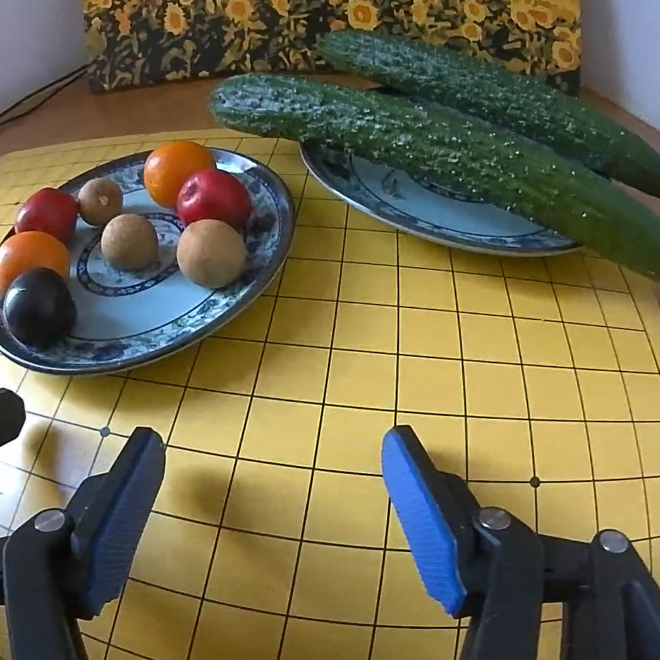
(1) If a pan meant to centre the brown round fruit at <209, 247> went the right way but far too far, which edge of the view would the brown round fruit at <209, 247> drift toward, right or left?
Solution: right
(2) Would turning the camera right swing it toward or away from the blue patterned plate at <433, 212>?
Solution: toward
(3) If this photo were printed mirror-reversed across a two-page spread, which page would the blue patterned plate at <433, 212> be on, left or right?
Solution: left
